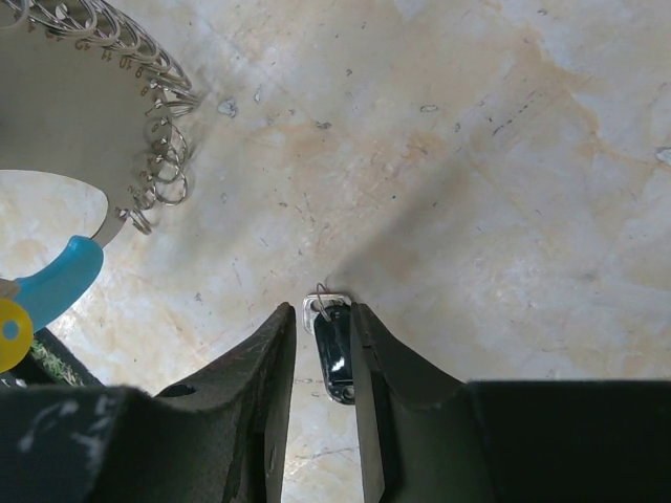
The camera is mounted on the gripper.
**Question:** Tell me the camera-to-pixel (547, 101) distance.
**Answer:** 148 mm.

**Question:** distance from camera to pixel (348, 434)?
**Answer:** 197 mm.

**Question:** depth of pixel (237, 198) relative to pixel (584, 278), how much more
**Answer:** 27 mm.

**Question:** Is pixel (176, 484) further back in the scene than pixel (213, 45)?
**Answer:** No.

